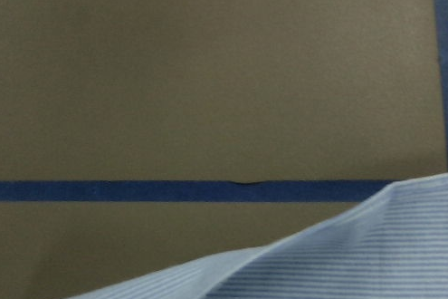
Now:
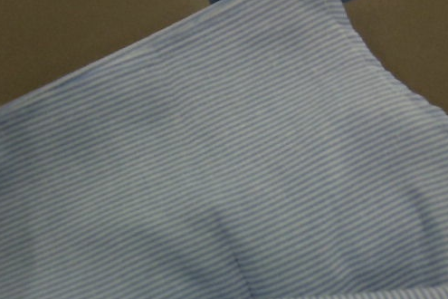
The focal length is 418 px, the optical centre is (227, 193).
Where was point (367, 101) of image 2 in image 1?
out of view
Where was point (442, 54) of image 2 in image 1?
out of view
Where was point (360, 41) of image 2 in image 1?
out of view
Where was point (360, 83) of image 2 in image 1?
out of view
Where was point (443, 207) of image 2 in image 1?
out of view
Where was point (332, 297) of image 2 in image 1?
out of view
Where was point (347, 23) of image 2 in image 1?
out of view
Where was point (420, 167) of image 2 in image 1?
out of view
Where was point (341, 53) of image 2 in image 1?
out of view
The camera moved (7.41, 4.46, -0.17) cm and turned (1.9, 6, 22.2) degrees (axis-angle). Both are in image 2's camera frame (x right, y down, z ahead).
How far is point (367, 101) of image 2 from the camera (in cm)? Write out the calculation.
In image 1: out of view, so can't triangulate
Depth ≈ 17.8 cm
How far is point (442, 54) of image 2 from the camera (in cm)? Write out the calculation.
In image 1: out of view, so can't triangulate
Depth ≈ 19.3 cm
